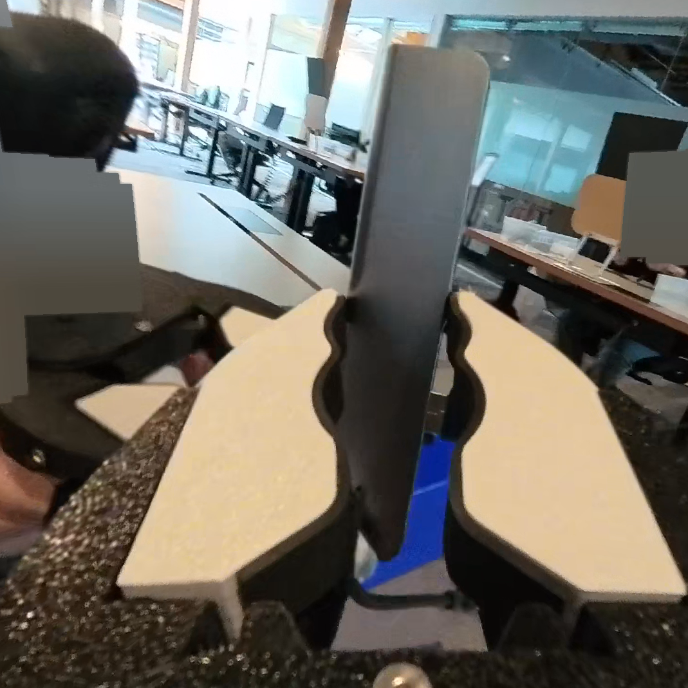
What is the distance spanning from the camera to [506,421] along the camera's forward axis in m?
0.085

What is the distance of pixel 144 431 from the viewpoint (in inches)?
3.50

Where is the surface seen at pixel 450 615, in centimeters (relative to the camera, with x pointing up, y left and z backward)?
(-20.5, -8.3, -38.6)

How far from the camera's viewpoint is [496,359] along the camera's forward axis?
0.327ft

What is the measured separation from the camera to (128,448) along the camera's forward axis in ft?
0.281

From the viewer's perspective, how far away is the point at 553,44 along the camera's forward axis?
14.824 feet

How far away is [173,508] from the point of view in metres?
0.075

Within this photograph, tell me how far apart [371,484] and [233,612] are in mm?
90

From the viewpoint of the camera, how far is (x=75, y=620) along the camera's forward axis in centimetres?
6.3

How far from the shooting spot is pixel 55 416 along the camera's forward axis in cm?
14.8

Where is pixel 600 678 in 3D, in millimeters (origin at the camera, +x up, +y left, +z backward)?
(-33, -26, -49)

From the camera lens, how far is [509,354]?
0.100m

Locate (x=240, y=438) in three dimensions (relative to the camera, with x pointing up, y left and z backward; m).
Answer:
(-0.015, 0.016, -0.086)
